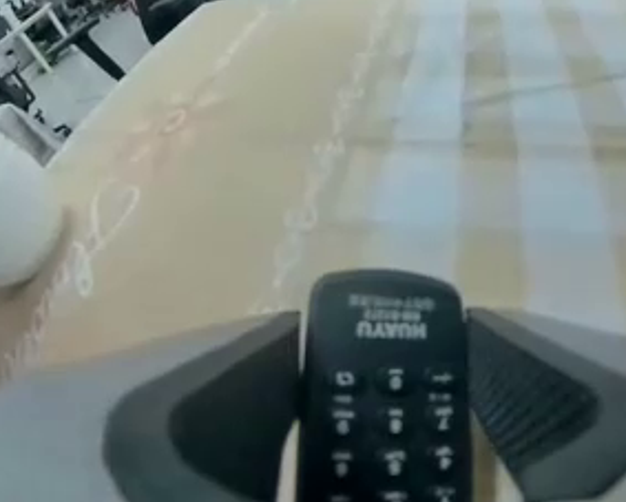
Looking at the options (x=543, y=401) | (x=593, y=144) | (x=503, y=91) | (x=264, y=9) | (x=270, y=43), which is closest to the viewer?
(x=543, y=401)

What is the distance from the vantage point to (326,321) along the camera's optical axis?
107mm

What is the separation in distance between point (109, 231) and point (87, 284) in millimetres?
40

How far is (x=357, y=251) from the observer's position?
0.523 feet

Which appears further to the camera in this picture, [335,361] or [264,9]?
[264,9]

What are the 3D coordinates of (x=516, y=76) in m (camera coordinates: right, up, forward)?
(0.131, 0.108, 0.168)

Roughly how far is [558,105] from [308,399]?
0.196 m

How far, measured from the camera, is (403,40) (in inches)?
8.78

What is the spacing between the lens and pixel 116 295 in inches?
7.89

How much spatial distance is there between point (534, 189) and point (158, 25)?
148.9 centimetres

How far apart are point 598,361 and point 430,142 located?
143mm

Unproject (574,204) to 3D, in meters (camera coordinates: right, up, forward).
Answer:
(0.120, 0.015, 0.126)

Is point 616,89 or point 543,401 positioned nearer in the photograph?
point 543,401

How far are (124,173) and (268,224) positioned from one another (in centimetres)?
15.6

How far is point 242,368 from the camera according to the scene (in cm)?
8.4

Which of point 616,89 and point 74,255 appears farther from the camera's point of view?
point 74,255

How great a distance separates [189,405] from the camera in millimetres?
70

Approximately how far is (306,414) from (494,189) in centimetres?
12.6

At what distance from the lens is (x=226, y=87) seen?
10.64 inches

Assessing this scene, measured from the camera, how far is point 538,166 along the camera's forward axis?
0.460ft

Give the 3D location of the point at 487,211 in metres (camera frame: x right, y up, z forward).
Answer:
(0.081, 0.016, 0.143)

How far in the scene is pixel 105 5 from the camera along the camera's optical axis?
376.1 centimetres

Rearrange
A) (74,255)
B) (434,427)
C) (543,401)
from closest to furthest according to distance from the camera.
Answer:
(543,401), (434,427), (74,255)
